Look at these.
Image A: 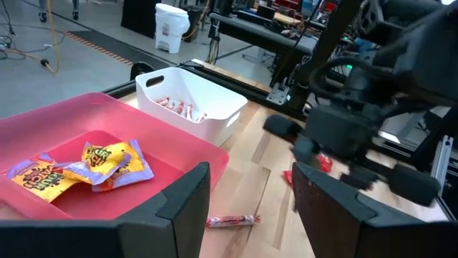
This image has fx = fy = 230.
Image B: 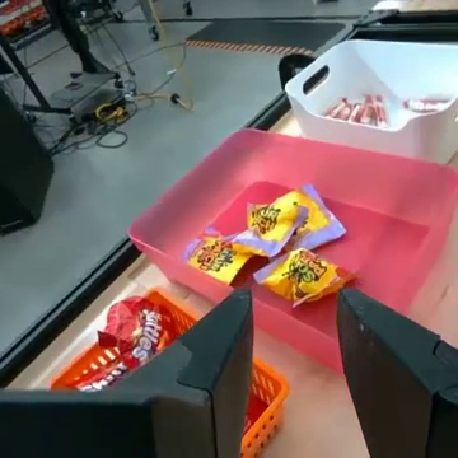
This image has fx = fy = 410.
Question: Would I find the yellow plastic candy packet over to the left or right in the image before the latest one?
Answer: left

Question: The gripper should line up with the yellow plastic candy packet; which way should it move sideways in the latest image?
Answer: right

